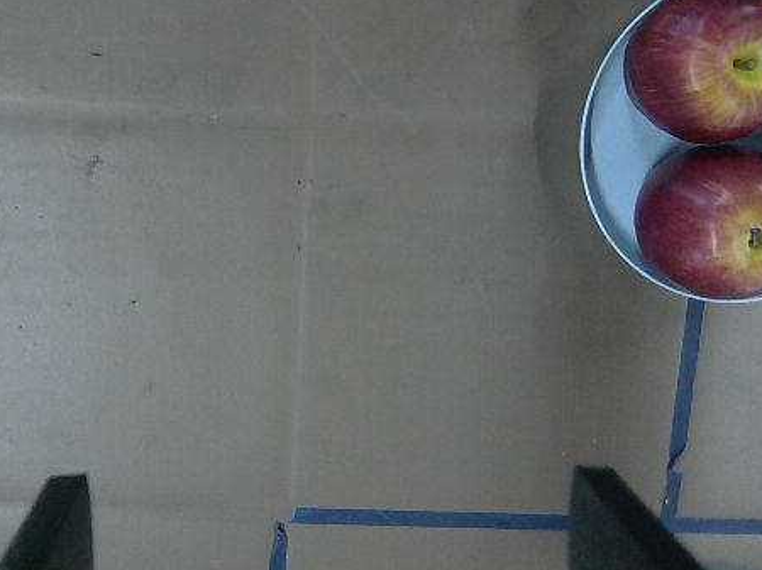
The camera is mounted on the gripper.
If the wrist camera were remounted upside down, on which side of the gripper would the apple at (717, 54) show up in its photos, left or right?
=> left
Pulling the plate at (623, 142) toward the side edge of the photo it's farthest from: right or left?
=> left
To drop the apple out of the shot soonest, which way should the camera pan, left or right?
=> left
